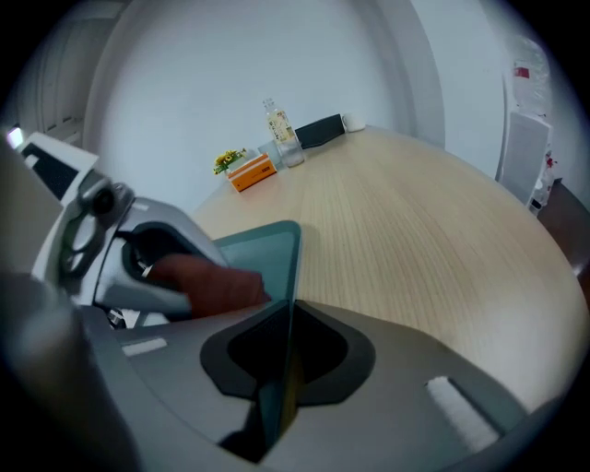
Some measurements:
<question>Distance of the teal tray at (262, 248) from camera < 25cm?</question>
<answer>Yes</answer>
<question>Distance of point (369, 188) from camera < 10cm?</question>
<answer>No</answer>
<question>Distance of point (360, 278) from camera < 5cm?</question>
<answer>No</answer>
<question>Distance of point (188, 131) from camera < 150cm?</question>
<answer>Yes</answer>
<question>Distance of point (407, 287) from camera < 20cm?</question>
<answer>Yes</answer>
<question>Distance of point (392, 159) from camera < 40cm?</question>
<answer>Yes</answer>
